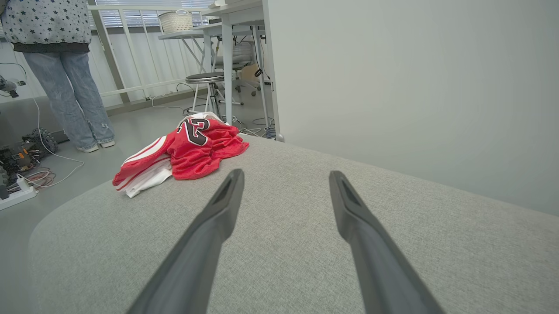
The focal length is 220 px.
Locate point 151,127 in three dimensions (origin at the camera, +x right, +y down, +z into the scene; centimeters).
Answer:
(-127.7, -30.2, 212.0)

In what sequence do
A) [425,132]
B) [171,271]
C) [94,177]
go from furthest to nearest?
[94,177], [425,132], [171,271]

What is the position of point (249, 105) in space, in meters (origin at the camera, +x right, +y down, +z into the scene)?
(-0.352, -0.614, 2.528)

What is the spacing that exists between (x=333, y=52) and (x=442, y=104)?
31.1 cm

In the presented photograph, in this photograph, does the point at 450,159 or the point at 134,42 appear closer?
the point at 450,159

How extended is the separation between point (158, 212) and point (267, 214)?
0.181m

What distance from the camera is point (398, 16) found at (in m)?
0.469

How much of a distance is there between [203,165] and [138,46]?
2997 millimetres

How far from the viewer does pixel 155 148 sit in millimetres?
418

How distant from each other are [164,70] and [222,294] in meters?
3.296

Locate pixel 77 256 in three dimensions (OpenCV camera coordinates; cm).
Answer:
(-28.8, 14.1, 29.2)

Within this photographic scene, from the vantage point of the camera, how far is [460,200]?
312mm

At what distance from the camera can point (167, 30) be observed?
1.882 metres

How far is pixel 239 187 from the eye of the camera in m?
0.101

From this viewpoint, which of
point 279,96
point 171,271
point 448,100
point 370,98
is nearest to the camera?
point 171,271

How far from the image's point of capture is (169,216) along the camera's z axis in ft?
1.082

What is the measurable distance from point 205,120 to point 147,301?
0.460 meters

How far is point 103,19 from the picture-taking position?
7.377ft

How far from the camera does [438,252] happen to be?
0.756 ft

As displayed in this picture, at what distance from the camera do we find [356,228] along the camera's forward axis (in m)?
0.076

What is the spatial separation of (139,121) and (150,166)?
2.393 meters

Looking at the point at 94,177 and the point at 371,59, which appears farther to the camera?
the point at 94,177

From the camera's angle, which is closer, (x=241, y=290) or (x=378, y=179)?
(x=241, y=290)
